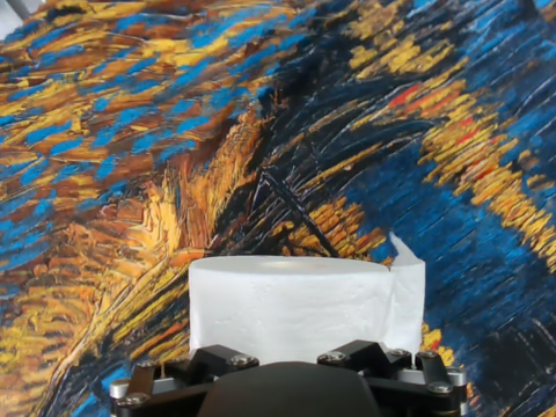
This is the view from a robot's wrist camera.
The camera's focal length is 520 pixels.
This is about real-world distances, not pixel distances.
Q1. how far the spot at [115, 81] from the spot at [255, 182]
A1. 12.6 centimetres

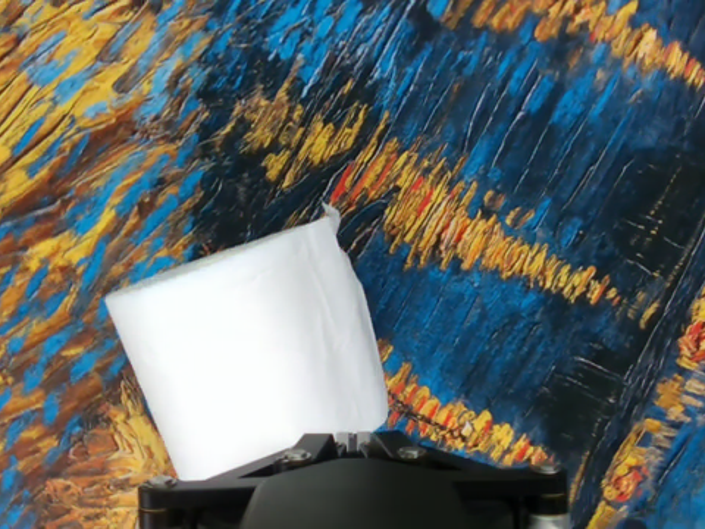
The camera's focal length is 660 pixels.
Q2. how far the spot at [635, 488] from the spot at [585, 365]
A2. 9.0 centimetres

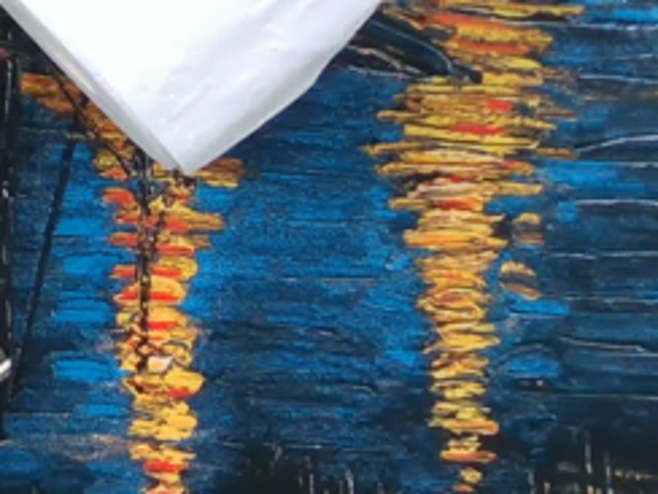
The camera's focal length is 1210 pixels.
Q3. how far the spot at [74, 300] from the spot at [637, 346]
A3. 20.9 centimetres

